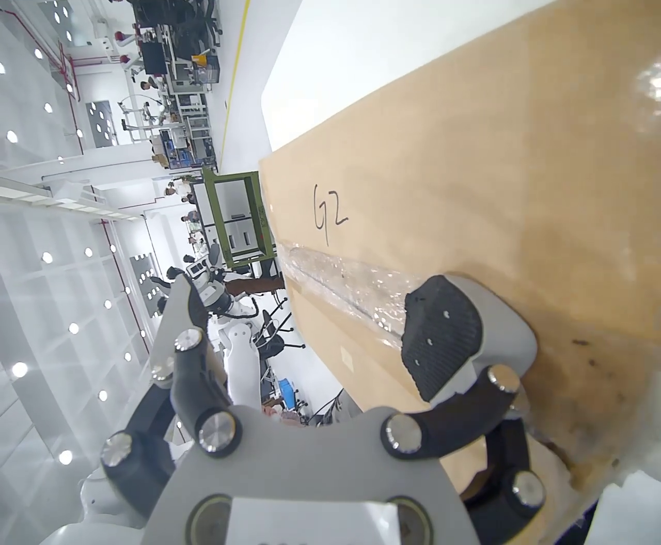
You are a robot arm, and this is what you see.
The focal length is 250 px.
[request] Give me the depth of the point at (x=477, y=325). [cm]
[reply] 6.6
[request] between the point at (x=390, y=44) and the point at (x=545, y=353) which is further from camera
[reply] point at (x=390, y=44)
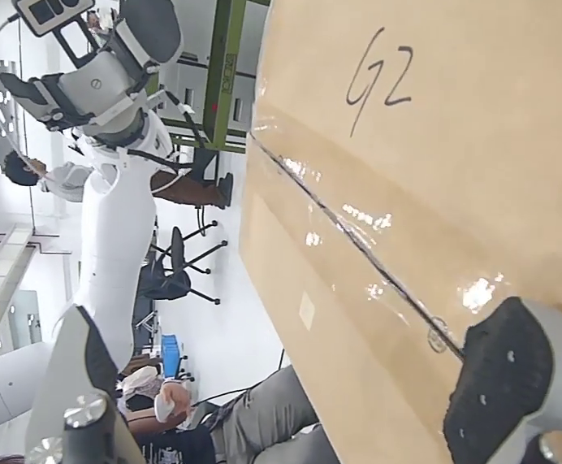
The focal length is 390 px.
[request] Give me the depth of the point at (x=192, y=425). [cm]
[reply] 108.8
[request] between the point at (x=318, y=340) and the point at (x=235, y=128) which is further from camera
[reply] point at (x=235, y=128)
